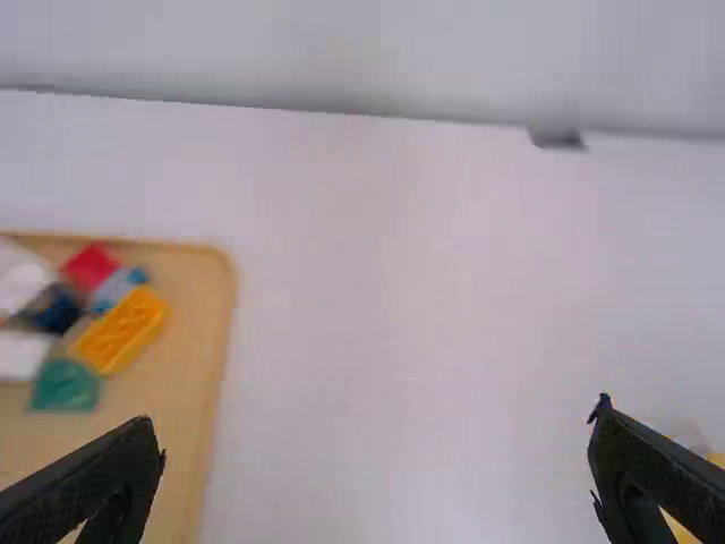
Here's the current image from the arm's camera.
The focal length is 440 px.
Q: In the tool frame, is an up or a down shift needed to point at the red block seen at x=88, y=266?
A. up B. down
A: B.
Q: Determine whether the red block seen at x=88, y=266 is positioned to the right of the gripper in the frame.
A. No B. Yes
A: A.
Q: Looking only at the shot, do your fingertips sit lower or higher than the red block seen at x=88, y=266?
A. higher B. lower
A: B.
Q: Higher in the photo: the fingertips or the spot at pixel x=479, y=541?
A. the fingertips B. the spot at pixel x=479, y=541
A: A.
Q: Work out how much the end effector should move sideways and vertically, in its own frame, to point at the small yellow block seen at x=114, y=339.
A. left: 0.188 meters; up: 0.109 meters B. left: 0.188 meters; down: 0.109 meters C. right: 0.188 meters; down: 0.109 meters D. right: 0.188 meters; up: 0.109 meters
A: B.
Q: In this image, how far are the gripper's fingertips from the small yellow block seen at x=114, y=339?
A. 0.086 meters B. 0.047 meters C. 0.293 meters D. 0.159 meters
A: C.
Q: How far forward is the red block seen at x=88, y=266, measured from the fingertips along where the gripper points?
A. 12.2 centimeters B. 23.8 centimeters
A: B.
